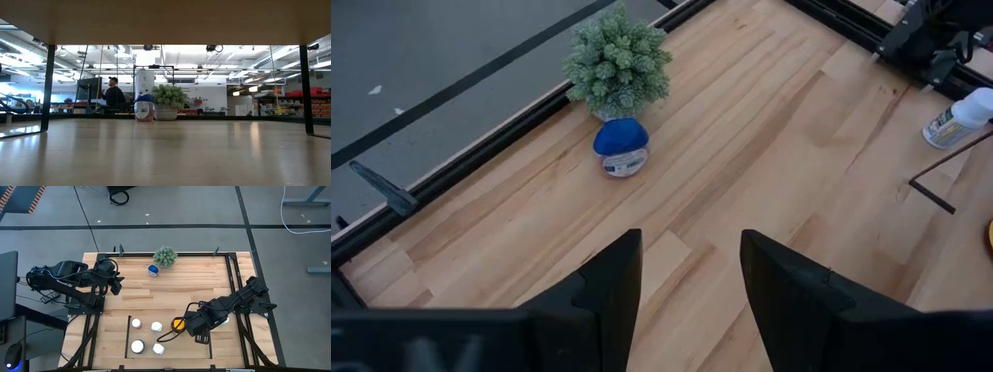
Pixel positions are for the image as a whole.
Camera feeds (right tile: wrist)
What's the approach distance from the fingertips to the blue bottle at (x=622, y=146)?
304 mm from the fingertips.
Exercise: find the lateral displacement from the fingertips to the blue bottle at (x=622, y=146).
Estimate: 62 mm left.
